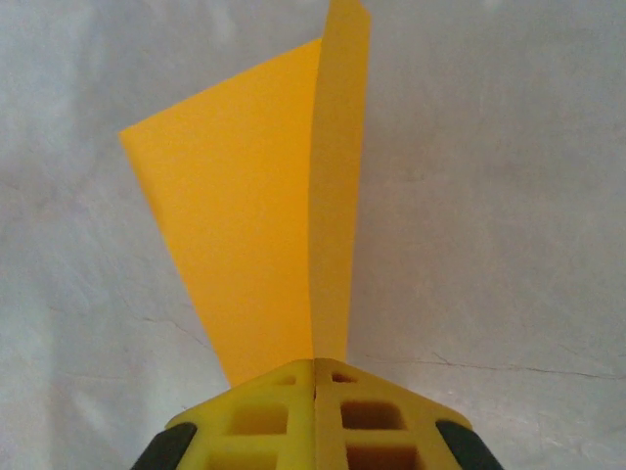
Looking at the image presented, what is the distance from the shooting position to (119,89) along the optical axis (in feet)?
0.761

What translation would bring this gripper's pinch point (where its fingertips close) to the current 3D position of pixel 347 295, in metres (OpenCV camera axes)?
(0.017, -0.008, 0.088)

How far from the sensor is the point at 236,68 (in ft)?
0.625

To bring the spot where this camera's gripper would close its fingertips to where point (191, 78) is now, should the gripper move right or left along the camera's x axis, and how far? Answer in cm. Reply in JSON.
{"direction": "left", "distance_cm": 6.5}

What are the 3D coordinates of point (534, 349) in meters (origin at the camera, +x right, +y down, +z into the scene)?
(0.087, 0.043, 0.147)

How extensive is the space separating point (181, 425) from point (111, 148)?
227 mm

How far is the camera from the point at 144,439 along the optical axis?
273mm

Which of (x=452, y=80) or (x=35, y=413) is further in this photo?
(x=35, y=413)

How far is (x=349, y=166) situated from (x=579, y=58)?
0.290 ft

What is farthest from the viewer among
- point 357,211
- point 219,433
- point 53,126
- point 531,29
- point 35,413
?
point 35,413

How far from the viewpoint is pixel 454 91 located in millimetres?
147

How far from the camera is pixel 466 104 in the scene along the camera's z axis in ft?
0.479

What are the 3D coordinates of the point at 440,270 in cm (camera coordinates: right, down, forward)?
(5.5, 1.4, 16.0)

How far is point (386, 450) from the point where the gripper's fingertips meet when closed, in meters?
0.036

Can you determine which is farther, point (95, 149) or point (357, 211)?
point (95, 149)

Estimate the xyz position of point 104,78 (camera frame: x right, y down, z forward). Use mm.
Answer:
(-127, -98, 237)

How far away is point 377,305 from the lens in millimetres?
175

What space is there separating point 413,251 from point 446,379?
57 millimetres

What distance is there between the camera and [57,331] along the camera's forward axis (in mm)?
306

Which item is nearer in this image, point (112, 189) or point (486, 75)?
point (486, 75)

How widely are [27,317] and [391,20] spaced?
35.8 centimetres

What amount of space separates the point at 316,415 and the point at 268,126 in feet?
0.482

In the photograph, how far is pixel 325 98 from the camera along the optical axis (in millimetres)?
166

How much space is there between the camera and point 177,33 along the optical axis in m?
0.205

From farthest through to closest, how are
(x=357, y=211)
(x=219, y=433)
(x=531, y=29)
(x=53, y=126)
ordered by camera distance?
1. (x=53, y=126)
2. (x=357, y=211)
3. (x=531, y=29)
4. (x=219, y=433)

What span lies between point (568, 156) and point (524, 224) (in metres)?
0.028

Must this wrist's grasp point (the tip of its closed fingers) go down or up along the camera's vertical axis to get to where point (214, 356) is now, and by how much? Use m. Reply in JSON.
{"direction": "down", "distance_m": 0.036}
